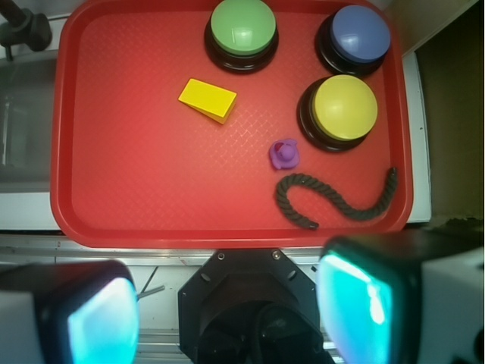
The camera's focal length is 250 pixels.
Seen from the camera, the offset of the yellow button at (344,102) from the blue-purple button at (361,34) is 1.0 inches to the left, 3.1 inches down and 0.3 inches back.
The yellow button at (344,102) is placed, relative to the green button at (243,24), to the right in this shot.
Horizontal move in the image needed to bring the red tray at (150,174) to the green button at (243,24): right.
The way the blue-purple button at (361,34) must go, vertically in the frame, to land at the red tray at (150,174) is down.
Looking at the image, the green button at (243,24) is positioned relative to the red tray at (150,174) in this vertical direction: up.
